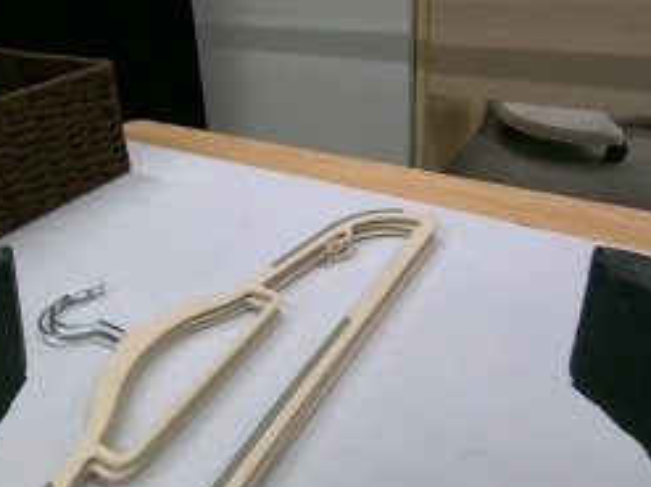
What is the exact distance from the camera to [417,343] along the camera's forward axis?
35.8cm

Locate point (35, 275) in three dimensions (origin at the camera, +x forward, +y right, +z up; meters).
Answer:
(0.437, -0.235, -0.026)

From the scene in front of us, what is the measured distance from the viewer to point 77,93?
20.10 inches

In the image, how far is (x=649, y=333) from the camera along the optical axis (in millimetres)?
88

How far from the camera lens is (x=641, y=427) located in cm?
9.1

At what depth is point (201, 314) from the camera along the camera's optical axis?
0.378m

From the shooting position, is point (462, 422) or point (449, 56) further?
point (449, 56)

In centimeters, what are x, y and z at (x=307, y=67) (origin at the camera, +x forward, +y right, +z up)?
(165.7, -5.7, 51.3)

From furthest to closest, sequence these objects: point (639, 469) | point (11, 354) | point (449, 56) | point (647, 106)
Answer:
point (449, 56) > point (647, 106) > point (639, 469) > point (11, 354)

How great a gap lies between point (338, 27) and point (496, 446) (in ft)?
4.708

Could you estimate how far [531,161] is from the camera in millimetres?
1881

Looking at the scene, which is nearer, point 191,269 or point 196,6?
point 191,269

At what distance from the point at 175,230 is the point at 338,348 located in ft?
0.690

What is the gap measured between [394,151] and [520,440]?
1.429 m

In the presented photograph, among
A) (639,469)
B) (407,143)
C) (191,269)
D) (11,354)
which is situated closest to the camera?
(11,354)

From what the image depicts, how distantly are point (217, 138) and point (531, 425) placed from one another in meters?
0.509

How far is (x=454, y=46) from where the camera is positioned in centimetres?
148.4

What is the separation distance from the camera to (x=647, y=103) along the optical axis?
4.411 feet

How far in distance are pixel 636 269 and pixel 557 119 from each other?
1935 mm

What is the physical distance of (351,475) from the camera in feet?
0.928

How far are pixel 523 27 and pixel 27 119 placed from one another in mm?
1227

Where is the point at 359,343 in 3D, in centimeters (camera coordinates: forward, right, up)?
(35.9, 2.0, -6.1)
